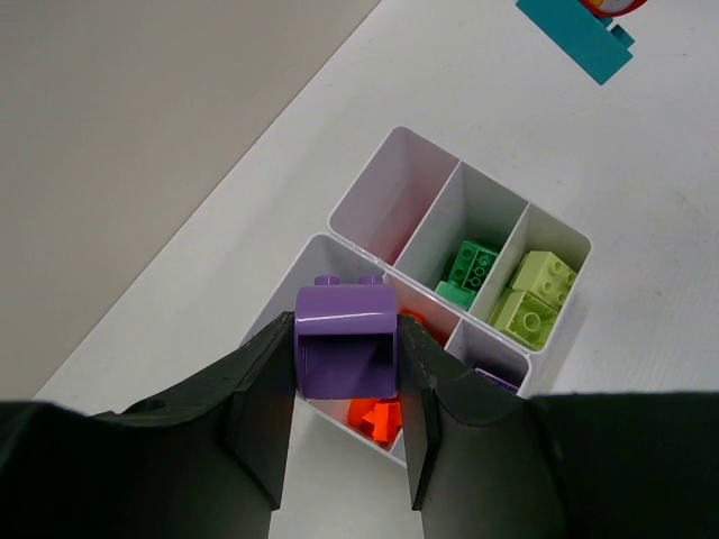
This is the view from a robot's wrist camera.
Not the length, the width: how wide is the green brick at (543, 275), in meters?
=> 0.037
